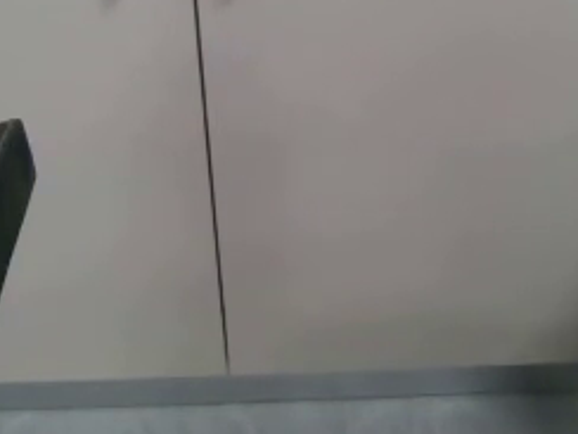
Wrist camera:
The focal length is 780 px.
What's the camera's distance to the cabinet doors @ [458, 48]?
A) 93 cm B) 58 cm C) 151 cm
B)
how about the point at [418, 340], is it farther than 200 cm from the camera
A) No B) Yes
A)
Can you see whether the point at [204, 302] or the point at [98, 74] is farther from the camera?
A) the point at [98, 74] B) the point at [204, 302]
B)
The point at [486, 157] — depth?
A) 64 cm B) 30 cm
A)
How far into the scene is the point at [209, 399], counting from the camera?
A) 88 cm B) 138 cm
A)
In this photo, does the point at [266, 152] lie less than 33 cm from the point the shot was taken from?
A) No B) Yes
A)
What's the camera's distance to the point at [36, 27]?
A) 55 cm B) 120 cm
A)
